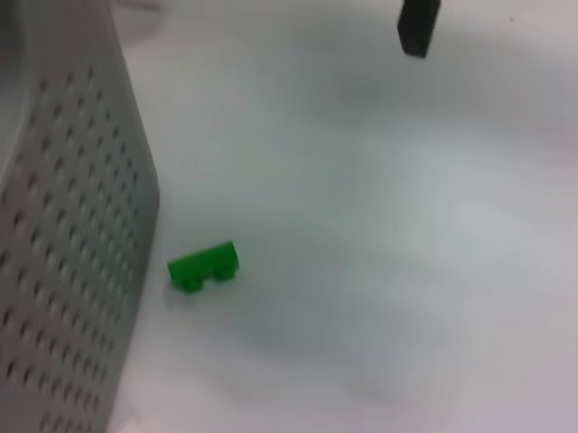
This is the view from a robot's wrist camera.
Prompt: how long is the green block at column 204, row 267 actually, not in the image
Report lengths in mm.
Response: 32 mm

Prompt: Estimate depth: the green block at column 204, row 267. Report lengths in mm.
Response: 251 mm

